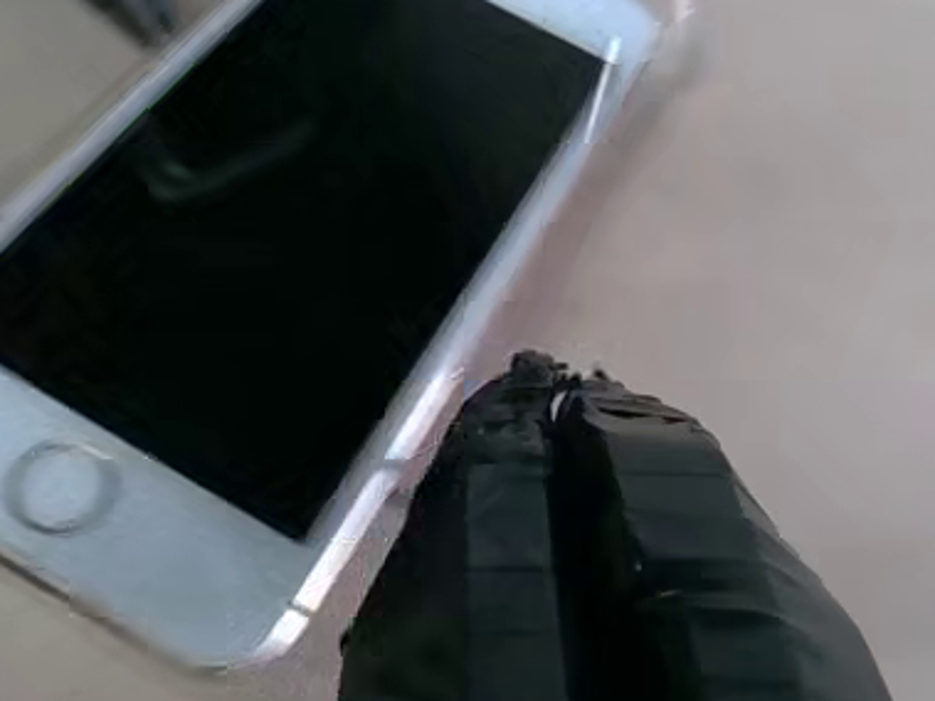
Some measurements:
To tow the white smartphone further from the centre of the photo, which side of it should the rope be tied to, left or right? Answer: left
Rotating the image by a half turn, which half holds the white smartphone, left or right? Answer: right
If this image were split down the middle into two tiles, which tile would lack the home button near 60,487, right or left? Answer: right
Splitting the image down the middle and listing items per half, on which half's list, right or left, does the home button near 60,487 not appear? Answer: right
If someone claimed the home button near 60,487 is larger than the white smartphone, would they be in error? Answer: yes
